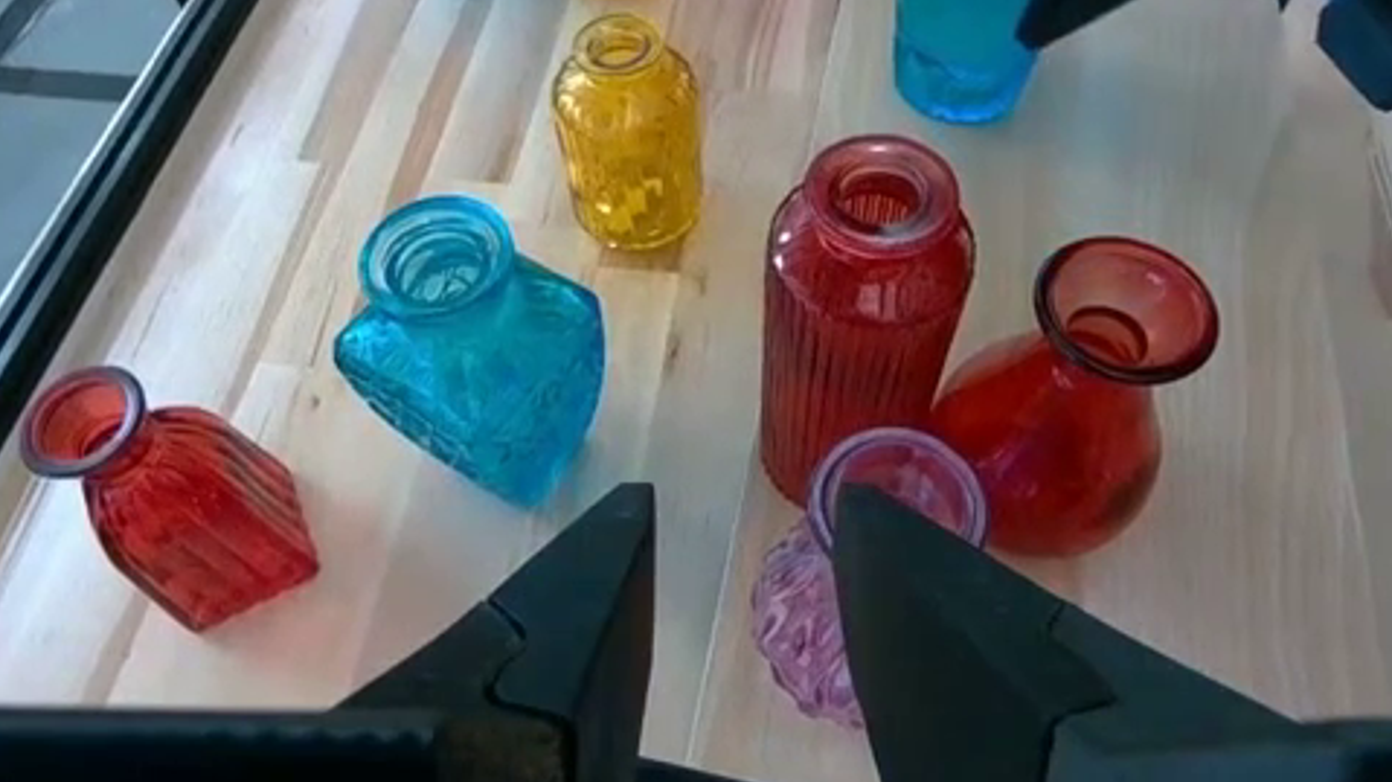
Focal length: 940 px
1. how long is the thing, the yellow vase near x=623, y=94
9.9 centimeters
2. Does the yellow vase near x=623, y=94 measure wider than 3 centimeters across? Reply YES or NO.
YES
